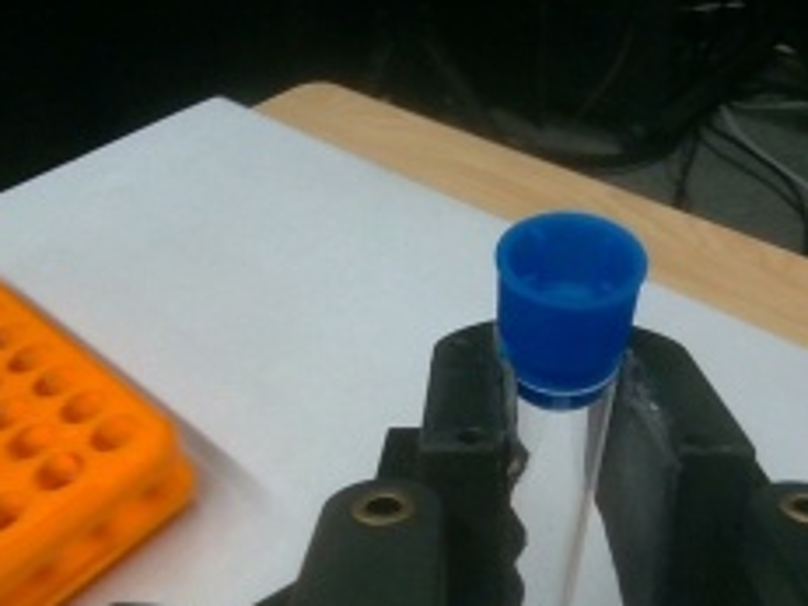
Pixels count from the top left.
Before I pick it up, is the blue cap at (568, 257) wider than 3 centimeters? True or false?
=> false
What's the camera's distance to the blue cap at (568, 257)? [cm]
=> ~8.0 centimeters
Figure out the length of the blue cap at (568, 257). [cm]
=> ~2.0 centimeters
